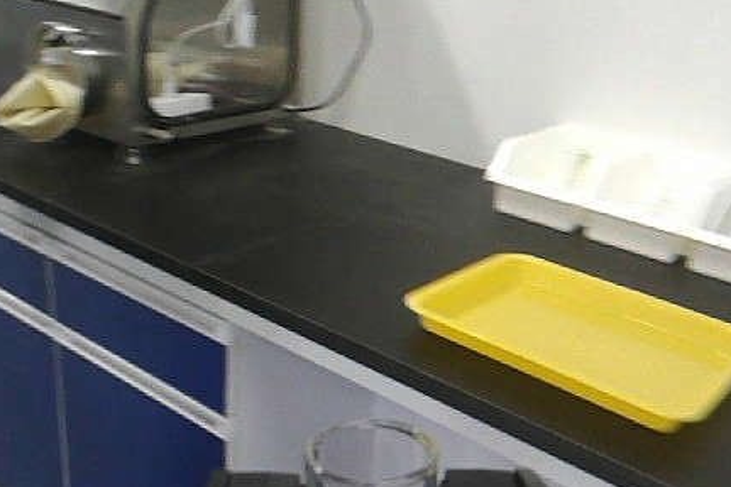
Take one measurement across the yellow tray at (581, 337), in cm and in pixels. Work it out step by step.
Real size ~ 34.1 cm
Opposite edges: (428, 284), (730, 389)
Size in pixels = sqrt((730 - 428)**2 + (389 - 284)**2) = 320 px
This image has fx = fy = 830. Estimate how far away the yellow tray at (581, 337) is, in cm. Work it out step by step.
Distance from the camera = focal length * real size / size in pixels = 830 * 34.1 / 320 = 88.4 cm
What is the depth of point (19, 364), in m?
1.449
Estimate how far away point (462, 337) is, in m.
0.903
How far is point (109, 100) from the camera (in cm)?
138.2
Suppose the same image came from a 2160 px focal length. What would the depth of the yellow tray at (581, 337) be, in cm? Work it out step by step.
Distance from the camera = focal length * real size / size in pixels = 2160 * 34.1 / 320 = 230.2 cm
